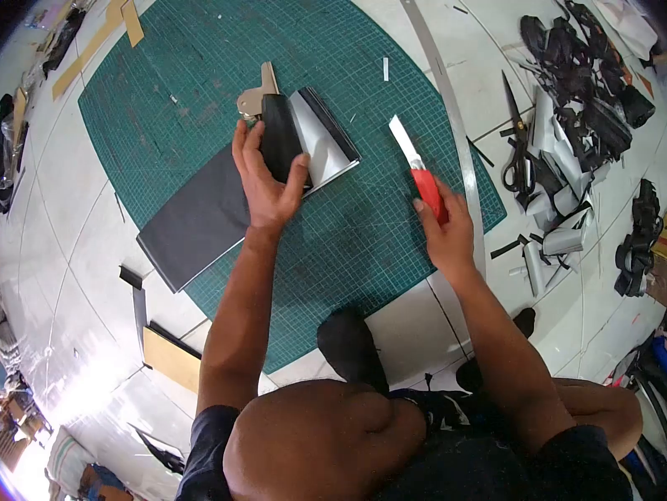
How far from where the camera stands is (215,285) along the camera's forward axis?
0.453 m

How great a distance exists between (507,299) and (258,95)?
0.609 metres

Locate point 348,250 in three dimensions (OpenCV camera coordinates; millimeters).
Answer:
(25, -1, 425)

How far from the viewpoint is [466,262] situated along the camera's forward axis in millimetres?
324

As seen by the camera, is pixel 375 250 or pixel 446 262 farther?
pixel 375 250

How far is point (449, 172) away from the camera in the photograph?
0.384 m

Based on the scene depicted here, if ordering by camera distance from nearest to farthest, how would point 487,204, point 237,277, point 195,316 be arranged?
point 237,277 → point 487,204 → point 195,316

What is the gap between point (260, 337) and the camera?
32.3 cm

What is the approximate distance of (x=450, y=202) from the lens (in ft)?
1.068

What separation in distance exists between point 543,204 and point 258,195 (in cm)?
53.2

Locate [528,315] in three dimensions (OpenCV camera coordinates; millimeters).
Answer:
(454, 147, 453)

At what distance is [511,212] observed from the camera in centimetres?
39.7

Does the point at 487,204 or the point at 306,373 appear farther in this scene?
the point at 306,373

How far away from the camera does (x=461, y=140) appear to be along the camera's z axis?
1.199 feet

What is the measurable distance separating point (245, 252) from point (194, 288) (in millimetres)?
213

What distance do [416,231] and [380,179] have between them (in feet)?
0.349

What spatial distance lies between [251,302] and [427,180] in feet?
0.970

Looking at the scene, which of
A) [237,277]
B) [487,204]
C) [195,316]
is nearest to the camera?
[237,277]

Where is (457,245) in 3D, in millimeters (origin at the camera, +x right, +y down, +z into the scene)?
(170, -8, 323)

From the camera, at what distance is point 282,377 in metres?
0.509

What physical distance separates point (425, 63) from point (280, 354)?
2.023 feet

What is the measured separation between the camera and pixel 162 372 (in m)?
0.531

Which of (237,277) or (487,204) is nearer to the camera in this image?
(237,277)
